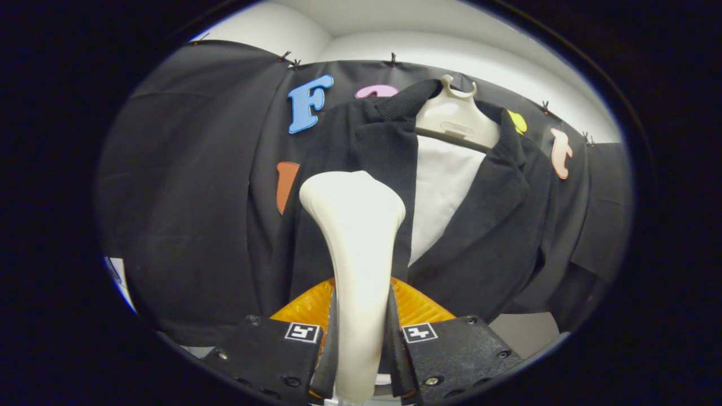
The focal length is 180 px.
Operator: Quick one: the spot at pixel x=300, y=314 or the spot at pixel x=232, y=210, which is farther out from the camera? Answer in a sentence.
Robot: The spot at pixel x=232, y=210 is more distant.
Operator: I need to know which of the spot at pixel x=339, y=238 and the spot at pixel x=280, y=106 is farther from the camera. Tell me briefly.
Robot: The spot at pixel x=280, y=106, by depth.
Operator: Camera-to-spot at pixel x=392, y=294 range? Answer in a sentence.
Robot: The spot at pixel x=392, y=294 sits about 11.2 cm away.
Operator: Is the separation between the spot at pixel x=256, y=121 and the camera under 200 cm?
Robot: Yes.
